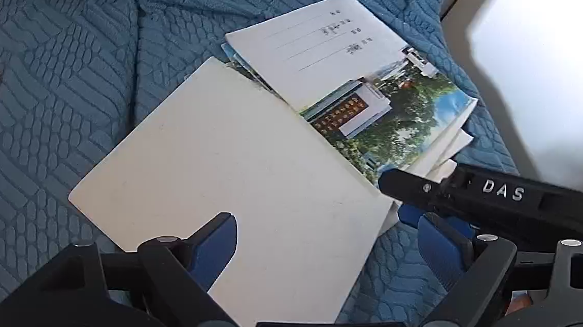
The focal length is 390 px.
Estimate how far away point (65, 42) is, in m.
0.28
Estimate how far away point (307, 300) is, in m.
0.24
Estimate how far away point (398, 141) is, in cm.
34.4
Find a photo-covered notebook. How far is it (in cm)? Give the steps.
Location: (356, 81)
Edges: (278, 16), (428, 146)
Span in the image = √((428 - 278)² + (146 - 16)²) = 198 px
Physical span ≈ 19.2 cm
Depth = focal length · physical span / span in the image = 390 · 19.2 / 198 = 37.8 cm
